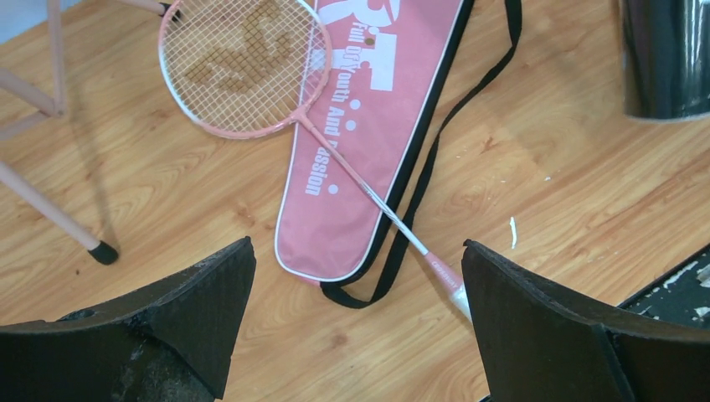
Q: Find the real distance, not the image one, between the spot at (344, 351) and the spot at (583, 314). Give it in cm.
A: Approx. 31.2 cm.
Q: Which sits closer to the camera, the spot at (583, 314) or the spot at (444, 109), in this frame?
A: The spot at (583, 314).
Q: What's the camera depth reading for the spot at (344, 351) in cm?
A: Approx. 35.7 cm.
